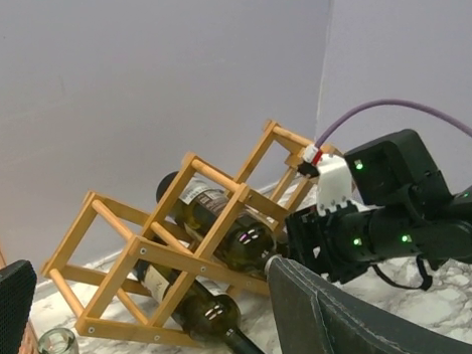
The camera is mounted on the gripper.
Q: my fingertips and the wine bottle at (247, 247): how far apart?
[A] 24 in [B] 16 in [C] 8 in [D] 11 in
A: [B] 16 in
